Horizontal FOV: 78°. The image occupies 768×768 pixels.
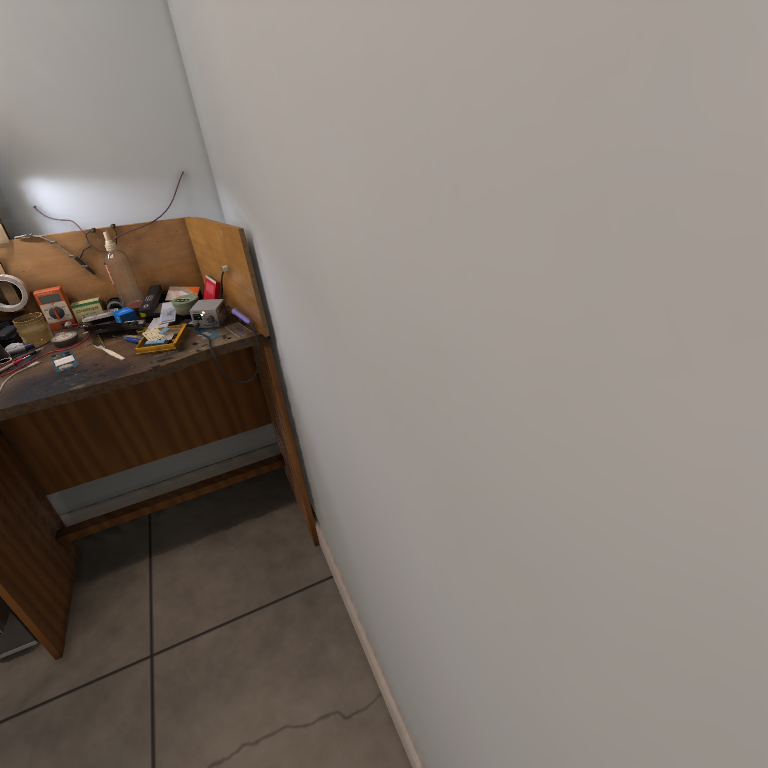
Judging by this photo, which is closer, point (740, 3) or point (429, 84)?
point (740, 3)

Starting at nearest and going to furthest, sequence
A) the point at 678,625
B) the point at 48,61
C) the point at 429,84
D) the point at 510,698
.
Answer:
the point at 678,625 → the point at 429,84 → the point at 510,698 → the point at 48,61

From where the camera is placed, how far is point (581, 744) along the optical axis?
11.40 inches

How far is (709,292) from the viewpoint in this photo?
13.5 cm

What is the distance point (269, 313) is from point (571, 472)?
0.951m

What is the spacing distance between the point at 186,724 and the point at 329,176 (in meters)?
1.271

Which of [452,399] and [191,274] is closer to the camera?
[452,399]

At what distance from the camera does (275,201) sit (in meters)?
0.654

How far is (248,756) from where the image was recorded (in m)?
1.038

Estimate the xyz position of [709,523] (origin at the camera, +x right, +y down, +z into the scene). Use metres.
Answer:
(0.110, 0.047, 0.158)

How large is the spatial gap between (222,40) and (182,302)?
0.653 metres

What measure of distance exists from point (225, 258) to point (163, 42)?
577 millimetres

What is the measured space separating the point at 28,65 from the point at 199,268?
0.564 meters

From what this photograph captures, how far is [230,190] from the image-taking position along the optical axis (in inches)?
42.40

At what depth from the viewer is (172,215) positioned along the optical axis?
1.338 meters

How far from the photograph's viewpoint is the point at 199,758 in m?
1.043

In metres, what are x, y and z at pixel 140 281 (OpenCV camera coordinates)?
(-0.676, -0.285, 1.304)

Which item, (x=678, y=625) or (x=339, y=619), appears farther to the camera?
(x=339, y=619)

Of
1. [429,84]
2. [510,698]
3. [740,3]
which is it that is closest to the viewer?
[740,3]

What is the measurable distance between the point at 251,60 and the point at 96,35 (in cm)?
88.8

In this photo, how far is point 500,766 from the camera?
0.458 m

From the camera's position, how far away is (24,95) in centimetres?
110.4

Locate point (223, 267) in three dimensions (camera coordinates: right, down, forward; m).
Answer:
(-0.378, -0.274, 1.106)
